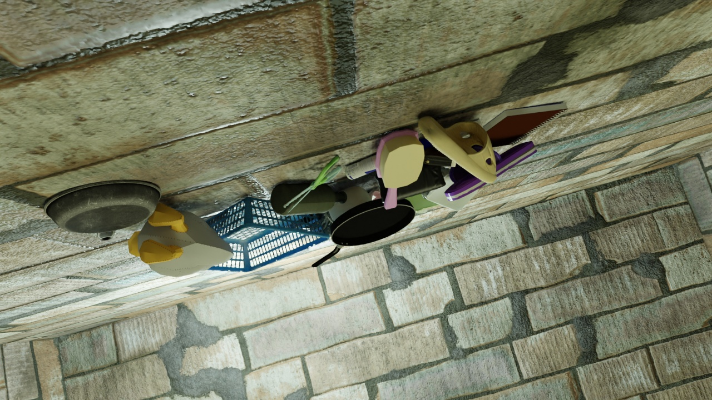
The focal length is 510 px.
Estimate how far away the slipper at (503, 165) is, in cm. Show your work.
Edges: (444, 191), (536, 149)
Physical size parallel to the image plane ≈ 24.1 cm
Size in pixels = √((536 − 444)² + (191 − 149)²) = 101 px
Distance = focal length × physical size / size in pixels = 510 × 24.1 / 101 = 121.7 cm
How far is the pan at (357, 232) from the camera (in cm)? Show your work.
Edges: (312, 264), (409, 223)
Physical size parallel to the image plane ≈ 27.6 cm
Size in pixels = √((409 − 312)² + (264 − 223)²) = 105 px
Distance = focal length × physical size / size in pixels = 510 × 27.6 / 105 = 134.1 cm
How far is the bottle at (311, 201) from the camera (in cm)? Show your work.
Edges: (270, 199), (346, 196)
Physical size parallel to the image plane ≈ 17.9 cm
Size in pixels = √((346 − 270)² + (199 − 196)²) = 76 px
Distance = focal length × physical size / size in pixels = 510 × 17.9 / 76 = 120.1 cm
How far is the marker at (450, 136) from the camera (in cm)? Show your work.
Edges: (419, 132), (489, 140)
Physical size parallel to the image plane ≈ 14.9 cm
Size in pixels = √((489 − 419)² + (140 − 132)²) = 70 px
Distance = focal length × physical size / size in pixels = 510 × 14.9 / 70 = 108.6 cm
